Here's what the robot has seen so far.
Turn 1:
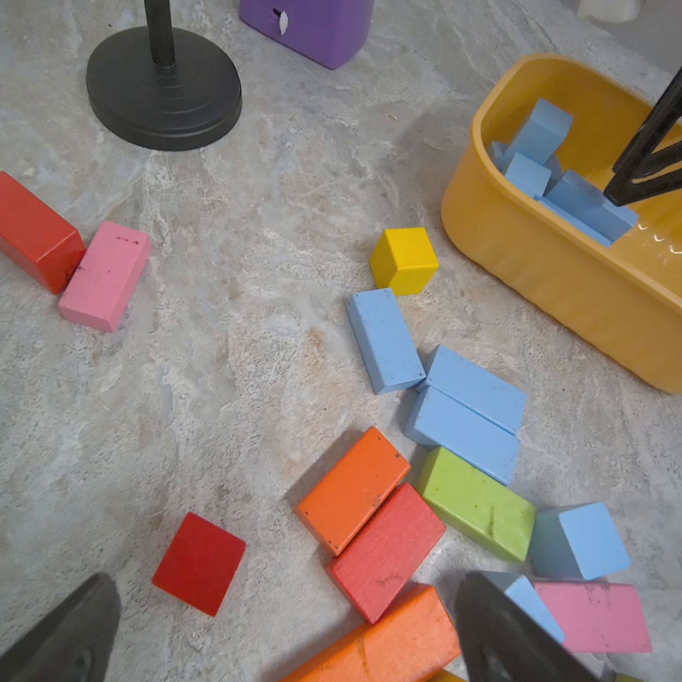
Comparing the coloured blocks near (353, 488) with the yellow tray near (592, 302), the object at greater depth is the yellow tray.
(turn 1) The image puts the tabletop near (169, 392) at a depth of 21cm.
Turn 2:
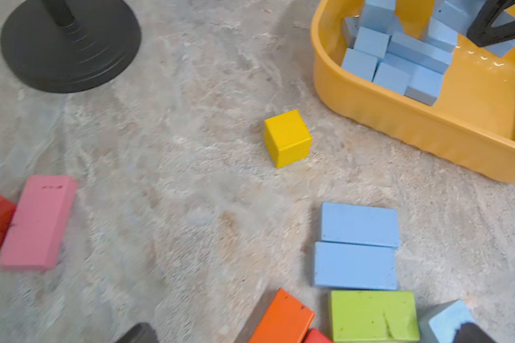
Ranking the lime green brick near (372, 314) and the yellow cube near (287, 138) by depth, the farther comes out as the yellow cube.
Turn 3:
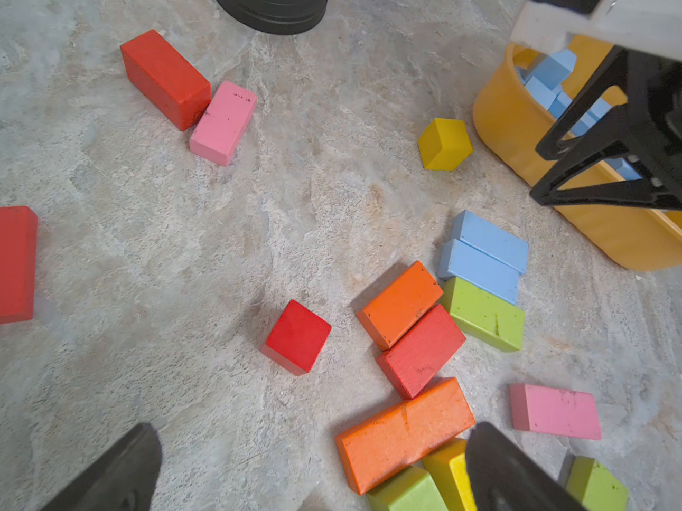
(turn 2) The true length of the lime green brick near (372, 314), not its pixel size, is 6cm.
